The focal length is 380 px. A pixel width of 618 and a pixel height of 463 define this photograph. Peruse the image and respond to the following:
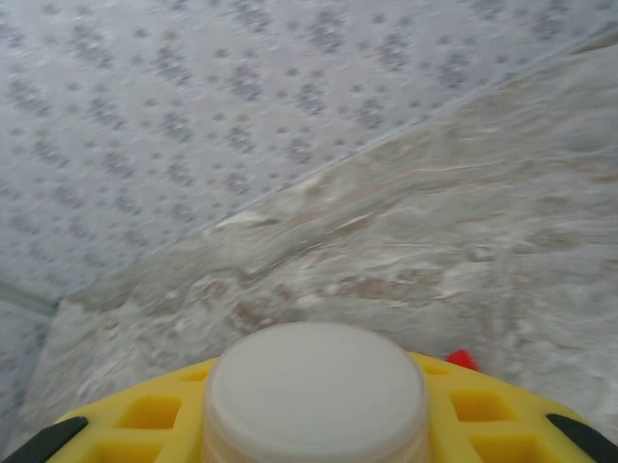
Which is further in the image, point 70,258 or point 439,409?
point 70,258

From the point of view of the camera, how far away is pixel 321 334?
0.078m

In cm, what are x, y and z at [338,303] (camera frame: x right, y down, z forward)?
(3.2, 8.1, 42.8)

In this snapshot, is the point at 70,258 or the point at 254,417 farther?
the point at 70,258

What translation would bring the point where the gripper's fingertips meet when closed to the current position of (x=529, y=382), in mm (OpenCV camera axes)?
(174, 85, 205)

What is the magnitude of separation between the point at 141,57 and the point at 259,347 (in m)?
0.459

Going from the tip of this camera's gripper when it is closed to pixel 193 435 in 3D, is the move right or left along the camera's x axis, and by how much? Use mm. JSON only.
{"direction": "left", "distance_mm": 19}

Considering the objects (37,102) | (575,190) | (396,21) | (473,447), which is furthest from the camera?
(37,102)

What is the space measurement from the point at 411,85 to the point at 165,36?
30.3 centimetres

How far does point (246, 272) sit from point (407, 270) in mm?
232

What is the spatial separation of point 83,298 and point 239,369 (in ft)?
2.613

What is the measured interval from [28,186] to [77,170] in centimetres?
8.9

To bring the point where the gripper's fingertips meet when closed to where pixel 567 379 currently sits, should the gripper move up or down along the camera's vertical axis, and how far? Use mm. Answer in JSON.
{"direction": "down", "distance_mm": 78}

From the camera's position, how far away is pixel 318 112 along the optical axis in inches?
20.00

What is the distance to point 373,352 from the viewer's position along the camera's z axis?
2.94 inches

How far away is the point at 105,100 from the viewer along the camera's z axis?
46.7cm

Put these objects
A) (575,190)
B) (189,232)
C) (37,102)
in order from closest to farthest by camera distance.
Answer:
(575,190)
(37,102)
(189,232)

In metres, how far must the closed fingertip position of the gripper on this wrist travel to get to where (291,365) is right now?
0.023

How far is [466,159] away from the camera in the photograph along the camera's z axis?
43.9 cm

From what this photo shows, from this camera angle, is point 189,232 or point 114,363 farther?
point 189,232

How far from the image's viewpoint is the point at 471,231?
39.0 centimetres

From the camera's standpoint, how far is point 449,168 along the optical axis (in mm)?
446

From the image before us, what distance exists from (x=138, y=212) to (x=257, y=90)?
303 millimetres

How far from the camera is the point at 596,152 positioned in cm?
36.5

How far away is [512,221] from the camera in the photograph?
373 mm

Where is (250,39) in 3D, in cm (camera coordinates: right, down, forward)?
(-6.8, -22.0, 42.6)

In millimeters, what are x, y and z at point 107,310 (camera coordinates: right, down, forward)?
(-361, 139, 666)
